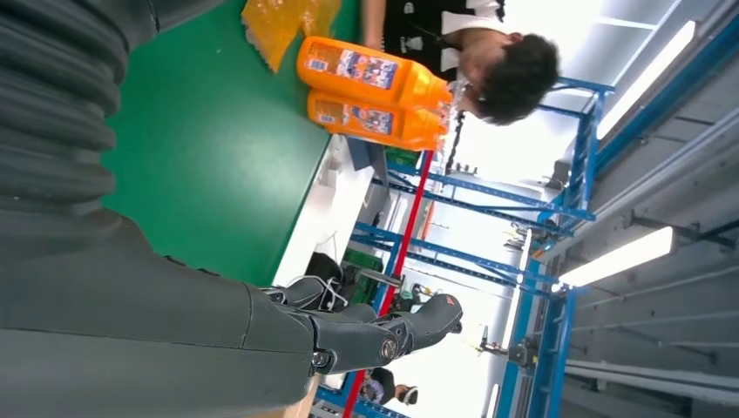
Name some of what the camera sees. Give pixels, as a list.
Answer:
- small screw (385, 347)
- ribbed grey cover (51, 112)

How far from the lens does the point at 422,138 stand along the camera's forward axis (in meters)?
0.706
